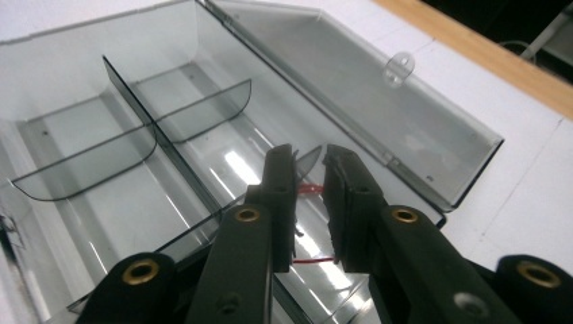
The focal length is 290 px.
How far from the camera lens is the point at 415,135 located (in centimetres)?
19.7

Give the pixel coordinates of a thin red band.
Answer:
(311, 189)

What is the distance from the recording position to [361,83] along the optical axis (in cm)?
22.1

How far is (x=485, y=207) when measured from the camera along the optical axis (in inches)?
6.72

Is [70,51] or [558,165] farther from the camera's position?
[558,165]

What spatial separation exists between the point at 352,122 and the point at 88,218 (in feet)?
0.426

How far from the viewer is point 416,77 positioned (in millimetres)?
233

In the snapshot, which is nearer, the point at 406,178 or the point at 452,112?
the point at 406,178

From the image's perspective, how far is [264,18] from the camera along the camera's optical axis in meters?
0.254

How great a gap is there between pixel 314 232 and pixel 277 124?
0.072 metres

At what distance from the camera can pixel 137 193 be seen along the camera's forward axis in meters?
0.146

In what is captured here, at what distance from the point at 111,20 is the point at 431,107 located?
0.693 ft

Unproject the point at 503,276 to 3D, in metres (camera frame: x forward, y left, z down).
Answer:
(0.056, -0.042, 0.022)

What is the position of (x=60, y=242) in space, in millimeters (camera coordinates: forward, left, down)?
(129, 100, 36)

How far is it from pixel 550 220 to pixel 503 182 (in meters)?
0.031

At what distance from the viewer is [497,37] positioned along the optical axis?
4.262 ft

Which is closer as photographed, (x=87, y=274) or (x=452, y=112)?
(x=87, y=274)

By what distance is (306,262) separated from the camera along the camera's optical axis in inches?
5.39
